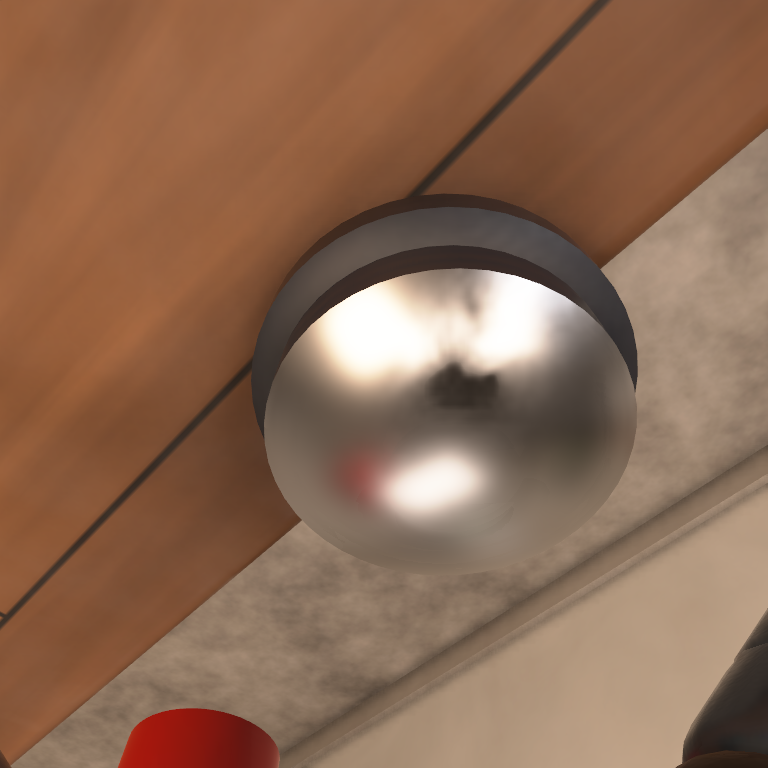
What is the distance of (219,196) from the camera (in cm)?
14.9

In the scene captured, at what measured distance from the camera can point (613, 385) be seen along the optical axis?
13.3 centimetres

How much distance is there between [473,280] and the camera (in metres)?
0.123

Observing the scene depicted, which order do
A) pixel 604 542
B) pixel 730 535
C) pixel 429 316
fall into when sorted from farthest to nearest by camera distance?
pixel 604 542, pixel 730 535, pixel 429 316

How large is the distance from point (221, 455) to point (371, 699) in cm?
165.4

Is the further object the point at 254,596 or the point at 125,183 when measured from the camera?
the point at 254,596

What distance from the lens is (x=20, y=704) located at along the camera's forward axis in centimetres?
25.3

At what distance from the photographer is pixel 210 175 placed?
0.481ft

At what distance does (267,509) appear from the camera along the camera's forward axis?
0.651 ft

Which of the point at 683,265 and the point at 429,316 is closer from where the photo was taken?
the point at 429,316

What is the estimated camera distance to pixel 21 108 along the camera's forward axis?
140 mm

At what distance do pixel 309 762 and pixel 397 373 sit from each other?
6.197 ft

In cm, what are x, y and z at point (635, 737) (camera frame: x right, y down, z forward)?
(43.7, 61.4, 107.3)

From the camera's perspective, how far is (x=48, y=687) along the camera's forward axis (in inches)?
9.71

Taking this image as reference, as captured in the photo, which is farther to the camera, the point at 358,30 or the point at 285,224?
the point at 285,224

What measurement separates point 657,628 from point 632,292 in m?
0.636

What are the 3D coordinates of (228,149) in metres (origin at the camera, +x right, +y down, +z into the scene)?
(-0.036, -0.054, 0.144)

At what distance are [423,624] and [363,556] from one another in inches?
56.68

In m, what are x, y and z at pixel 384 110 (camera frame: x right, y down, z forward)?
(0.000, -0.061, 0.139)

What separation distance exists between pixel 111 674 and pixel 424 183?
8.74 inches

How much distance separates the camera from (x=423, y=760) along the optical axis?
139.6cm

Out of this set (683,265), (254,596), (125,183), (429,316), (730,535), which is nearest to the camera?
(429,316)

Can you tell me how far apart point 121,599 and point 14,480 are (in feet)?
0.191
